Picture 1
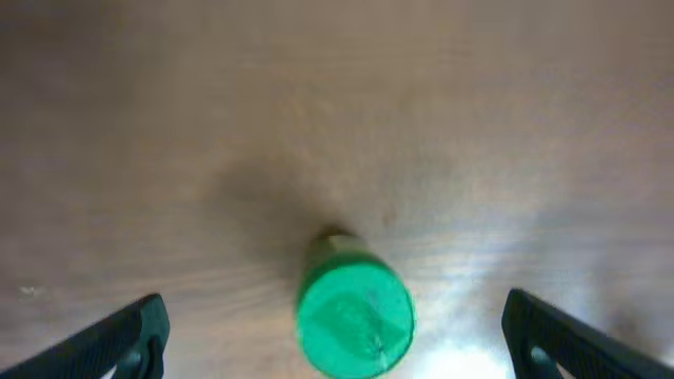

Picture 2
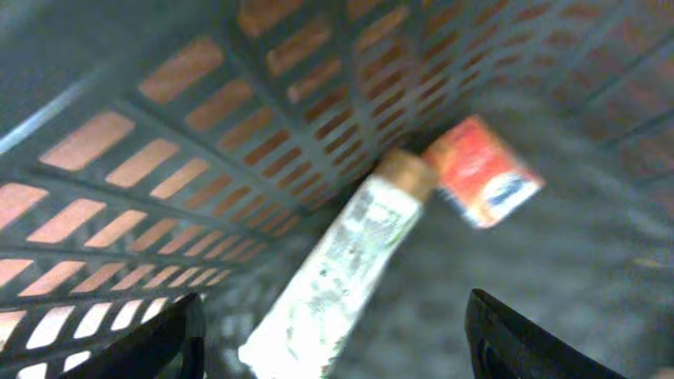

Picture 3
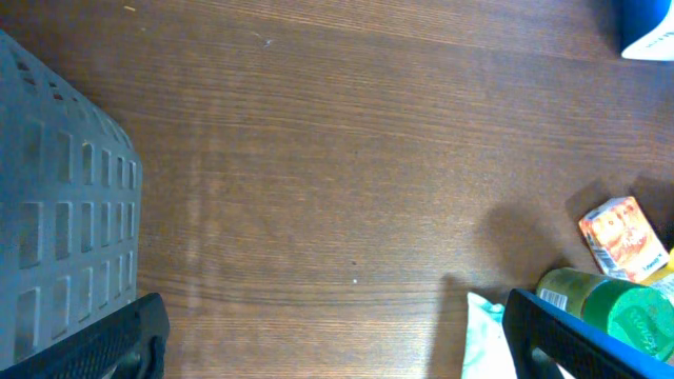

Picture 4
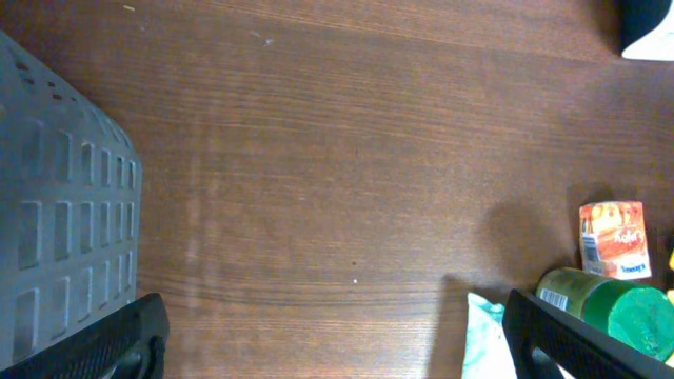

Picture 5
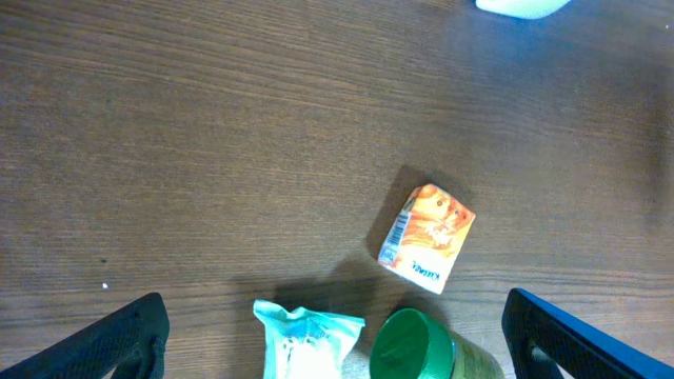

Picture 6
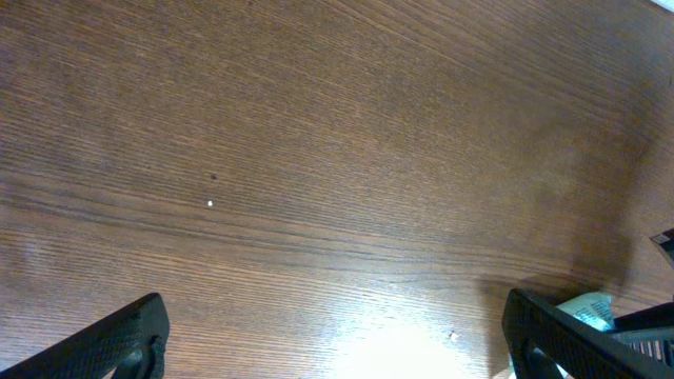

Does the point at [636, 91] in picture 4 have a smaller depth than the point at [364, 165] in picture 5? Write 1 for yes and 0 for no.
0
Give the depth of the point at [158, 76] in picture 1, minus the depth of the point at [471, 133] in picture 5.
-0.067 meters
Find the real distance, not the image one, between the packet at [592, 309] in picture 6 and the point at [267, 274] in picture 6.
0.290 meters
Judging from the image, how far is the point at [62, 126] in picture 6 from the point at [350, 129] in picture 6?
0.166 meters
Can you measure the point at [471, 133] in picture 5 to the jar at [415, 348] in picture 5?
0.194 meters
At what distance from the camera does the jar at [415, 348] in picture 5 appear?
0.242 meters
